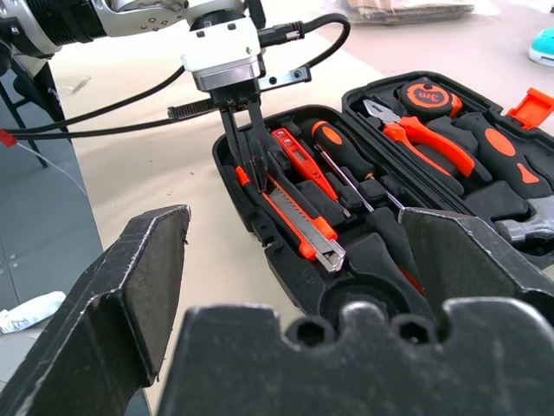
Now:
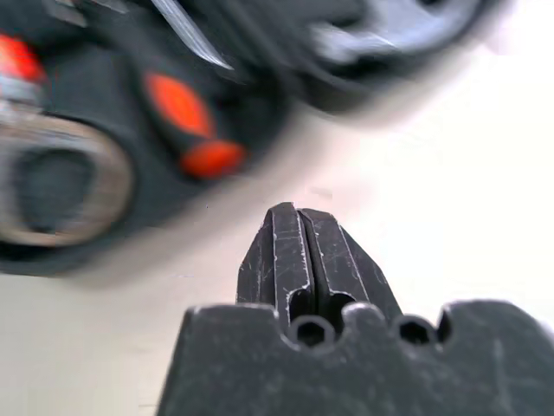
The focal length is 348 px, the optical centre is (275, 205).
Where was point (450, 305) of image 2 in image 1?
on the gripper
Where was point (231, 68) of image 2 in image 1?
hidden
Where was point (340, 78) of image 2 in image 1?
[524, 253]
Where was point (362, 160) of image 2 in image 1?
hidden
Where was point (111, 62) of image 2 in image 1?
[379, 240]
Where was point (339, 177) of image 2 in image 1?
hidden
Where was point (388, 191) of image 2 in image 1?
out of view
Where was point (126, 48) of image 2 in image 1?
[385, 231]
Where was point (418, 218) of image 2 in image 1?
out of view
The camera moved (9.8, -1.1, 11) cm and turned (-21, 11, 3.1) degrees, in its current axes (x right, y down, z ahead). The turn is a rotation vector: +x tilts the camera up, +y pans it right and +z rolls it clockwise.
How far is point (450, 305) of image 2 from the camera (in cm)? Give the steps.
Match in image 1: it moves with the camera, so can't triangulate
Estimated depth ≈ 5.3 cm
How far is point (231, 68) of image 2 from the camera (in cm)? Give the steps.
Match in image 1: hidden, so can't triangulate
Estimated depth ≈ 16.5 cm
